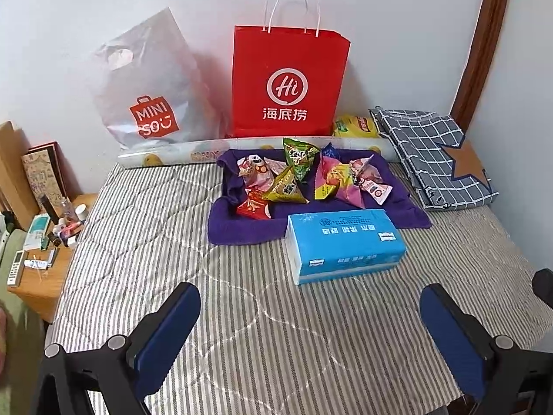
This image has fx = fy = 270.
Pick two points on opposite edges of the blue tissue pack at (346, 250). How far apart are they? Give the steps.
Actual span ≈ 9.3 cm
Endpoints: (340, 211), (350, 276)
Span in the image = √((350 - 340)² + (276 - 211)²) = 66 px
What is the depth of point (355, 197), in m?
0.47
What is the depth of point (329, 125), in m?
0.59
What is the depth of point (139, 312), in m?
0.28
